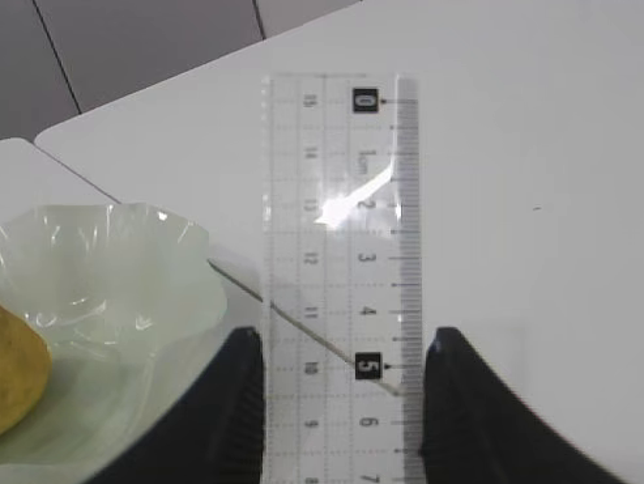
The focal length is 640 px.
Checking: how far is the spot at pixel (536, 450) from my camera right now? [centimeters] 7.8
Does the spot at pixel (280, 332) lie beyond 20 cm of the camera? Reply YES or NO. NO
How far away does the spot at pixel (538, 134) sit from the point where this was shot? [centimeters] 50.0
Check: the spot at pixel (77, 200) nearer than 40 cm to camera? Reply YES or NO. NO
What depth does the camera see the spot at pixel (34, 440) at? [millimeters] 331
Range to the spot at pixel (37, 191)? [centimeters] 58.0
